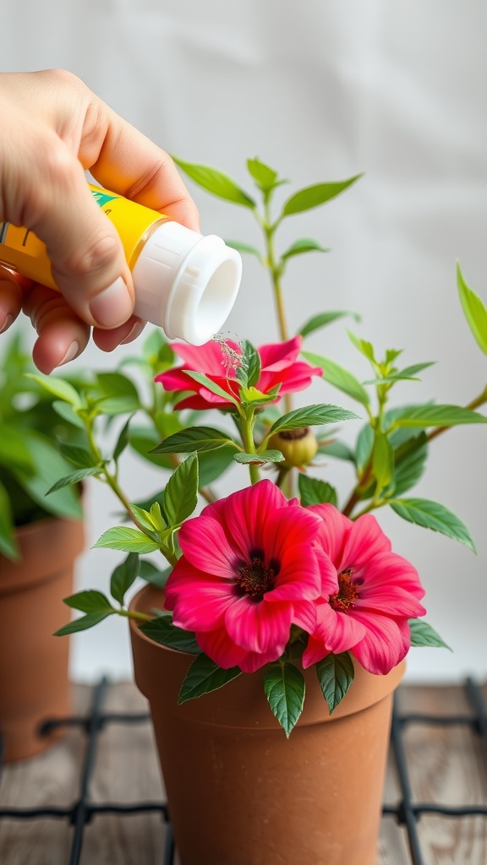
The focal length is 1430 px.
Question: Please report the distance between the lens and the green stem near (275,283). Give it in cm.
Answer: Roughly 56.0 cm.

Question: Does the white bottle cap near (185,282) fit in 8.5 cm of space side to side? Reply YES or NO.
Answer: YES.

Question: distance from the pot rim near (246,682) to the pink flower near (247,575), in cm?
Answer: Roughly 3.6 cm.

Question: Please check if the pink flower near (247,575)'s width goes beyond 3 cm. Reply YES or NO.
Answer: YES.

